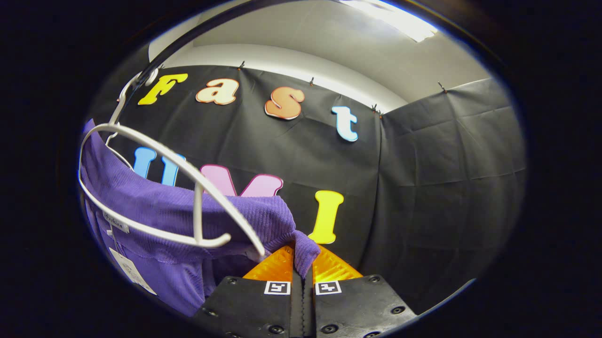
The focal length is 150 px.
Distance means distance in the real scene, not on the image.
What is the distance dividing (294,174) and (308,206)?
0.566ft

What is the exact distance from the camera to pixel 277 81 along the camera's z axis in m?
0.757

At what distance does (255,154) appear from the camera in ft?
2.025

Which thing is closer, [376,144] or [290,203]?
[290,203]

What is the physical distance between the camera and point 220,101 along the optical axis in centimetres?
59.8

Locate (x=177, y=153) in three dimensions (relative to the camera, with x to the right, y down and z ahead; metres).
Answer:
(-0.536, -0.097, 0.480)

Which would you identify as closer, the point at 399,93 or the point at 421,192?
the point at 421,192

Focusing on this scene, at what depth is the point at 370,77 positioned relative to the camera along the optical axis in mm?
1693

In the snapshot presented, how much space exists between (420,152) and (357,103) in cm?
62.2

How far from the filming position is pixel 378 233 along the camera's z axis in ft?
2.356

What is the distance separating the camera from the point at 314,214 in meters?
0.653

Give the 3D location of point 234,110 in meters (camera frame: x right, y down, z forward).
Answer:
(-0.325, -0.344, 0.621)

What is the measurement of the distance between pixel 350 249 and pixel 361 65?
243.8 cm

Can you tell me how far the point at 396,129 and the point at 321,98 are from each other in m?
0.582

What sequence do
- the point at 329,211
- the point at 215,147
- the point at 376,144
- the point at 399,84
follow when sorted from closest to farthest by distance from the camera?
the point at 215,147 < the point at 329,211 < the point at 376,144 < the point at 399,84

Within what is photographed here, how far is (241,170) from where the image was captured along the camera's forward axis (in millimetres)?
584

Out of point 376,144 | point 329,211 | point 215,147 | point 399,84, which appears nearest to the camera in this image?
point 215,147

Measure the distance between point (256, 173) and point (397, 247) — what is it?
0.839 metres

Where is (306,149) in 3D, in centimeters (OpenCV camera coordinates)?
(2.3, -12.4, 70.7)

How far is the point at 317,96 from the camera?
828 millimetres

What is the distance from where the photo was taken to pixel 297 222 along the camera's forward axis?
0.617m

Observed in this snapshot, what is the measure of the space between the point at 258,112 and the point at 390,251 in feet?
3.566

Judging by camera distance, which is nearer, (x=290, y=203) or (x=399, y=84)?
(x=290, y=203)
